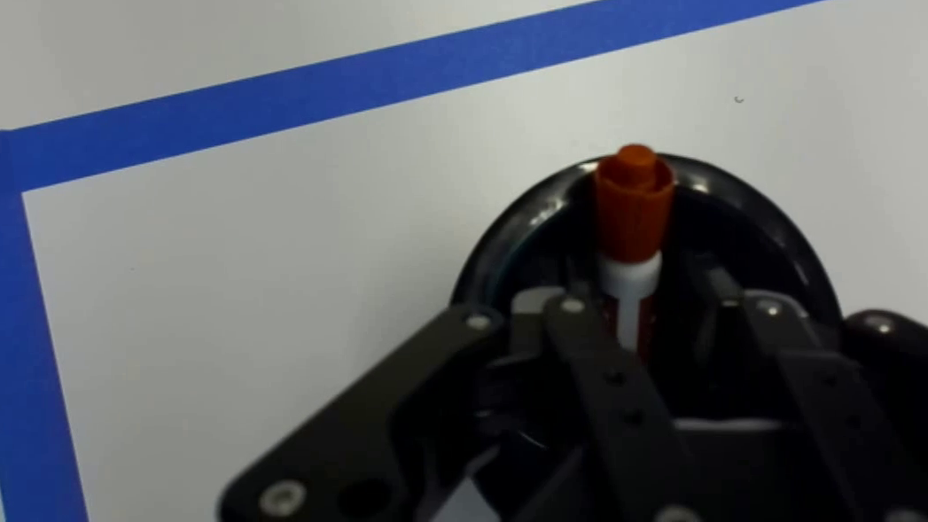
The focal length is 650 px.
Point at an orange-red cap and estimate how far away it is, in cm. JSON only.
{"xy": [633, 173], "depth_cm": 14.3}
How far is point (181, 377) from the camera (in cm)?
22.5
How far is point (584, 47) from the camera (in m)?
0.273
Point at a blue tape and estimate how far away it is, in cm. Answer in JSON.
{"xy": [26, 414], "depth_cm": 21.6}
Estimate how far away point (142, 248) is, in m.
0.232
